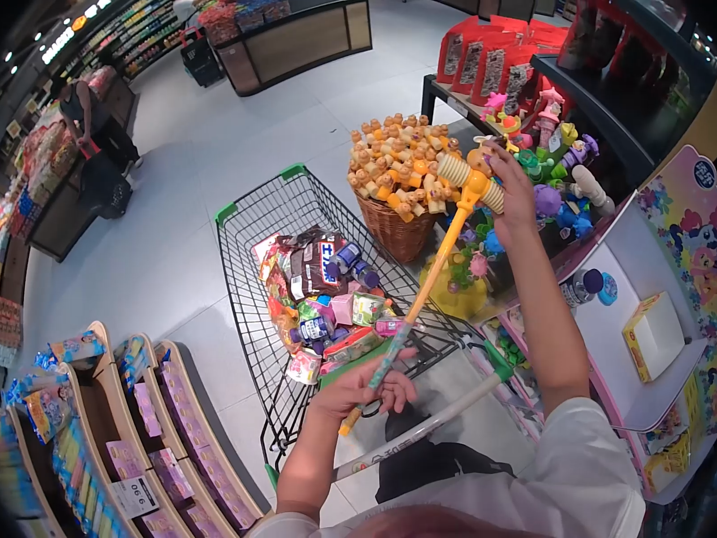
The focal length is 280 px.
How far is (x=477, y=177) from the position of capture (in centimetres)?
32.6

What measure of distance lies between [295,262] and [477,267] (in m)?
0.59

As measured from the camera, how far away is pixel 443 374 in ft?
3.85

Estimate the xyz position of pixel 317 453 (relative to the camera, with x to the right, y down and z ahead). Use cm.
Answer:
(-6.5, 29.1, 36.2)

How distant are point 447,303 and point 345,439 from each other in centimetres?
86.2

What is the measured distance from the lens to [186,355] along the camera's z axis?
132.7 cm

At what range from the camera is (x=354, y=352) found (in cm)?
77.9

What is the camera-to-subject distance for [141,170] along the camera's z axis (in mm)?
1833

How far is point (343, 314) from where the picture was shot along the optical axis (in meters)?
0.83

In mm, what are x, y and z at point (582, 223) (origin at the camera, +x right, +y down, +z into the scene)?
(460, -99, 422)

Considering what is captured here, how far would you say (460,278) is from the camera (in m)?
1.18

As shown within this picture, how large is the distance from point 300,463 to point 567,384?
42.1 cm

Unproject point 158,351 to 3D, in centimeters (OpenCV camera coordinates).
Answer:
(-111.5, 44.5, 118.7)

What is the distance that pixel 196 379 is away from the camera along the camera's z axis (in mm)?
1282

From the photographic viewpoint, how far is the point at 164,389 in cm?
105.1

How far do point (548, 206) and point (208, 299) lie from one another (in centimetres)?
177.0

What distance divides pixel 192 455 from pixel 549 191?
163.1 centimetres

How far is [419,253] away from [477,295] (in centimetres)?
36.9
